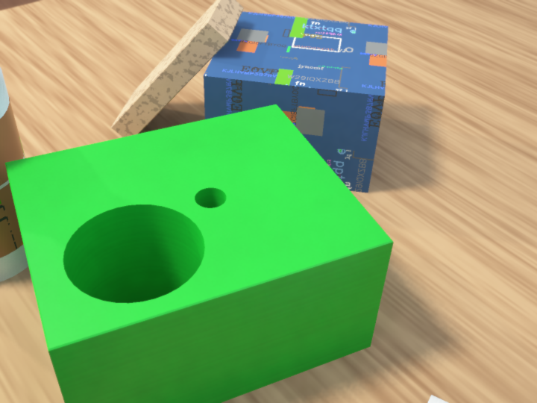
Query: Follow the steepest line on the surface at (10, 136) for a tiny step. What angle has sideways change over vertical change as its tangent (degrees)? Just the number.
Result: 0
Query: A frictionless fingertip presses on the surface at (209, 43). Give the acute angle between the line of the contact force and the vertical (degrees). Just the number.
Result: 90
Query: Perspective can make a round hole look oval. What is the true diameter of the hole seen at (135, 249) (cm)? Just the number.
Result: 5.3
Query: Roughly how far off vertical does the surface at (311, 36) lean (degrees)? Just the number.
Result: 90
